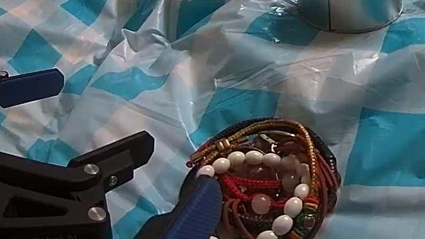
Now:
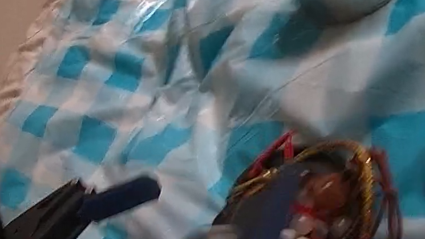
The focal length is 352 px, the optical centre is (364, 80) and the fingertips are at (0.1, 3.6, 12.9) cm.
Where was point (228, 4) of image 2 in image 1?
out of view
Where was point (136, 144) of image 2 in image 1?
[98, 75]
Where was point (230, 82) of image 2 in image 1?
[223, 47]
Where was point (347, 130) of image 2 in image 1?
[341, 113]
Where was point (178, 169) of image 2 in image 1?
[154, 109]
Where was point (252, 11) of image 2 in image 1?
out of view
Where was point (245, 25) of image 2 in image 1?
[243, 4]
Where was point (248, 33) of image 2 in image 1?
[247, 11]
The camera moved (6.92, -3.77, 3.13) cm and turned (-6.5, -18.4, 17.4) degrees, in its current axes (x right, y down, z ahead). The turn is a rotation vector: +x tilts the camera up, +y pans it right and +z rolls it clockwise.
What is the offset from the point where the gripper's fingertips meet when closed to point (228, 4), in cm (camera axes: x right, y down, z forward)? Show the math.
In image 1: out of view, so can't triangulate
Depth ≈ 32.7 cm
Right of the camera ≈ -13.5 cm
Down from the camera ≈ -7.6 cm
From the fingertips = (right, down, depth) − fingertips = (-13.5, -7.6, 32.7) − (0.1, 3.6, 12.9) = (-13.6, -11.2, 19.8) cm
Is that point where the fingertips would close? no
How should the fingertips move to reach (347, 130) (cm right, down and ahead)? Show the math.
In image 1: (341, 113)
Lens distortion: small
With the camera's turn undone = (341, 113) rotated by (6.5, 18.4, -17.4) degrees = (460, 62)
Parallax in x = 460 − 347 = 113 px
Pixels from centre = 460 − 364 = 96 px
Depth = (focal length × move right − pixels from centre × move ahead) ÷ parallax = (352 × 6.92 − 96 × 3.13) ÷ 113 = (2435.84 − 300.48) ÷ 113 = 2135.36 ÷ 113 = 18.9 cm
Right of the camera = (x − centre x) × depth ÷ focal length = (347 − 364) × 18.9 ÷ 352 = -0.9 cm
Down from the camera = (y − centre y) × depth ÷ focal length = (130 − 80) × 18.9 ÷ 352 = 2.7 cm
From the fingertips = (right, down, depth) − fingertips = (-0.9, 2.7, 18.9) − (0.1, 3.6, 12.9) = (-1.0, -0.9, 6.0) cm
Is that point where the fingertips would close? no
